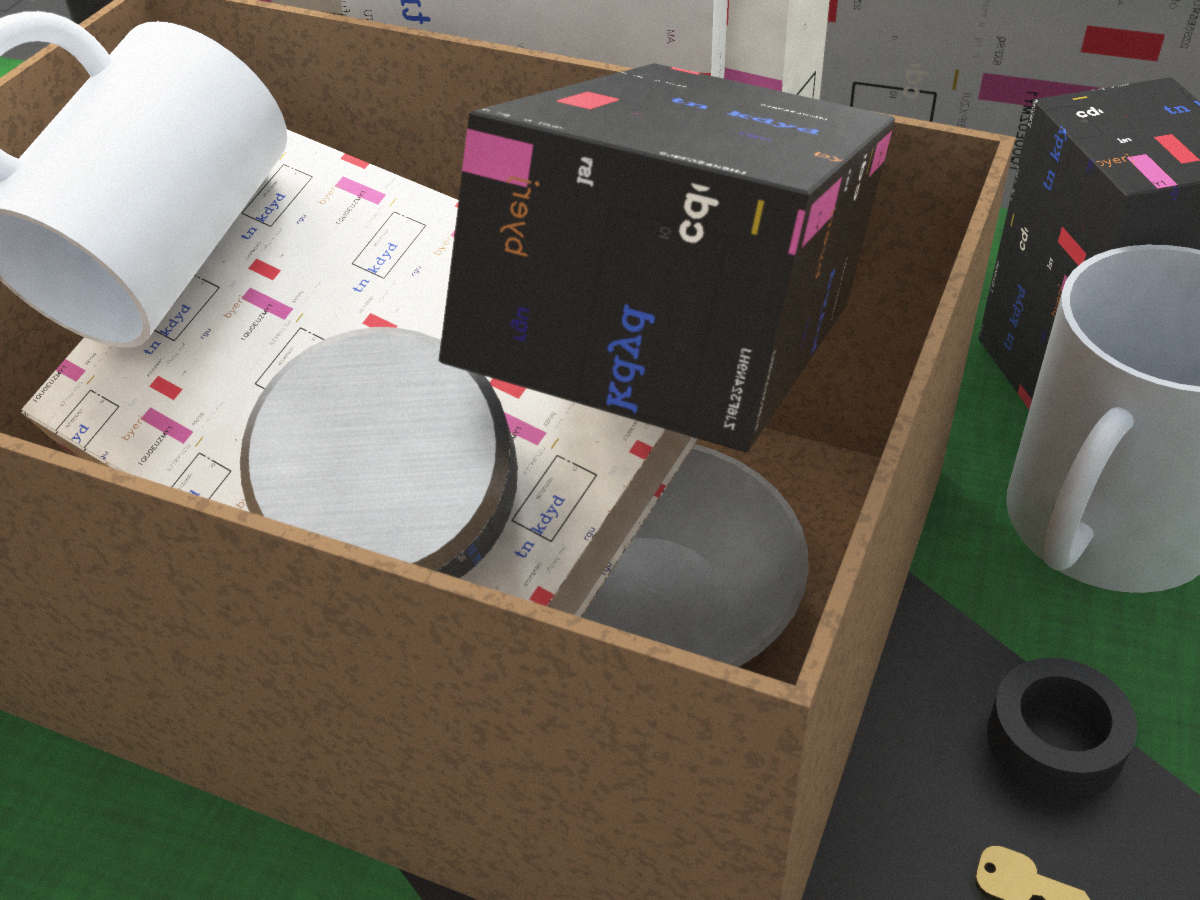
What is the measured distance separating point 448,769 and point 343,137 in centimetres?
31.6

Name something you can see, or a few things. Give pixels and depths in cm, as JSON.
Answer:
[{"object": "key", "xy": [1018, 878], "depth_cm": 44.2}]

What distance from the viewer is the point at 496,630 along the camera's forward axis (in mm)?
327

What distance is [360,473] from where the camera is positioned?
0.40 meters

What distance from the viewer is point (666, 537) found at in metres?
0.55

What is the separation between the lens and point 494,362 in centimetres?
36.0

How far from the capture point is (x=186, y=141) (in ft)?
1.52

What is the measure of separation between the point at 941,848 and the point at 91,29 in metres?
0.47

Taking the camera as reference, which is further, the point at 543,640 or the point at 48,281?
the point at 48,281

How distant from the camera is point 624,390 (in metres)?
0.35

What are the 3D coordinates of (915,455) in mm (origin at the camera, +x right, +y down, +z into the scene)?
(98, 2, 406)

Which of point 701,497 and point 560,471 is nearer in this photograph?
point 560,471

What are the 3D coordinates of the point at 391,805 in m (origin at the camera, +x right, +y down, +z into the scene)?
(-0.067, 0.115, 0.422)

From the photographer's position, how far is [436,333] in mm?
477

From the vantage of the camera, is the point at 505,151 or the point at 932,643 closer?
the point at 505,151

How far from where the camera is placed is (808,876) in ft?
1.47

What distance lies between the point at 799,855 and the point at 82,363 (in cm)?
32.4

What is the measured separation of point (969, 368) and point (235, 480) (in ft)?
1.17
